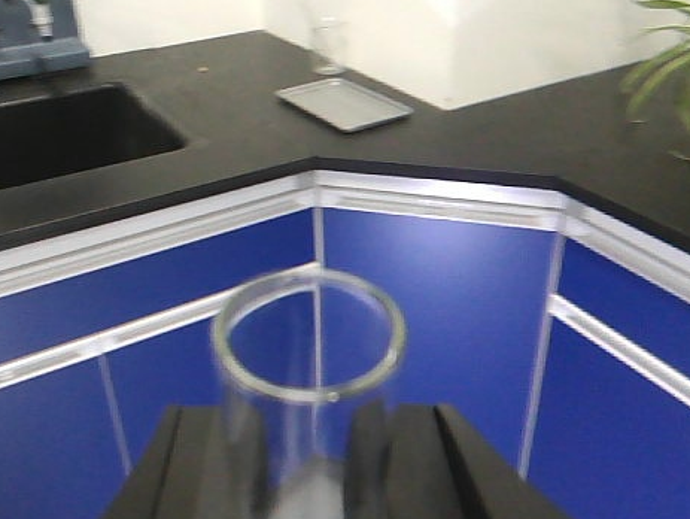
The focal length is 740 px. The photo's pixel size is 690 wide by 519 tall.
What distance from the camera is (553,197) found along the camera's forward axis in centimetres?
109.4

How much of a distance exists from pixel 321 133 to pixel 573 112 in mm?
428

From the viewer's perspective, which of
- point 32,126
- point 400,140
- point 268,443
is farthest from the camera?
point 32,126

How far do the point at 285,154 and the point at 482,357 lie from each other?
486 mm

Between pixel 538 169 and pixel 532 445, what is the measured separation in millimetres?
530

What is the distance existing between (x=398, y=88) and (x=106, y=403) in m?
0.77

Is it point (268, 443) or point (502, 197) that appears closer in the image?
point (268, 443)

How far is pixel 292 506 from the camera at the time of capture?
0.322 ft

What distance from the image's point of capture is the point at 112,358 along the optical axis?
3.632 feet

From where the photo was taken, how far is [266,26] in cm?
176.9

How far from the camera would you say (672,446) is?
106.0 cm

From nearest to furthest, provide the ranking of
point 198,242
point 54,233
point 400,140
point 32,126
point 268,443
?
point 268,443 < point 54,233 < point 198,242 < point 400,140 < point 32,126

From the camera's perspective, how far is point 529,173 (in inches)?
42.09

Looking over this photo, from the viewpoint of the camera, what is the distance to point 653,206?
0.98 metres

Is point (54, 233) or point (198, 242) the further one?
point (198, 242)

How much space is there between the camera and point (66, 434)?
44.15 inches

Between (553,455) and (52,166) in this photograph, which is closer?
(553,455)

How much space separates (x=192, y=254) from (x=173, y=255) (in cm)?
3.2

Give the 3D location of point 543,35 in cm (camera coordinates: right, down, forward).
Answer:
(34.7, -39.5, 132.6)

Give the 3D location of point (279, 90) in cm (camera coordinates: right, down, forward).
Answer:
(-12.4, -32.1, 139.0)

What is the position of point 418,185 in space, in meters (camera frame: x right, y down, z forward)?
(0.112, -0.113, 1.136)

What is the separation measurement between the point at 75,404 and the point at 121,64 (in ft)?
2.52

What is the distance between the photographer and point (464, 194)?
112.3 centimetres
